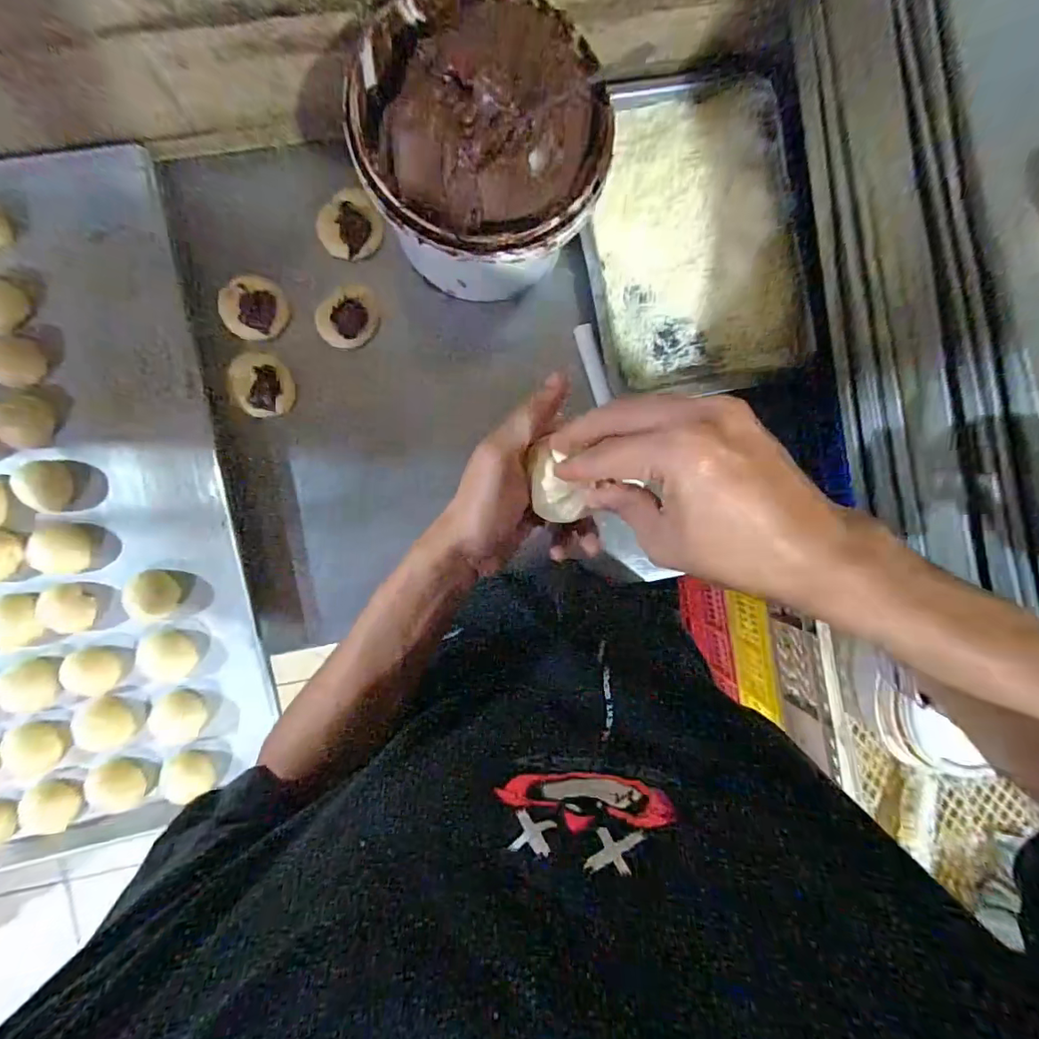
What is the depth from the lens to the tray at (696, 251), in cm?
59.5
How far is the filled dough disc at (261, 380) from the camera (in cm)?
58.1
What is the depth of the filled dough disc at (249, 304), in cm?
57.4
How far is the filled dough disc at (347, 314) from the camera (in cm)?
58.0
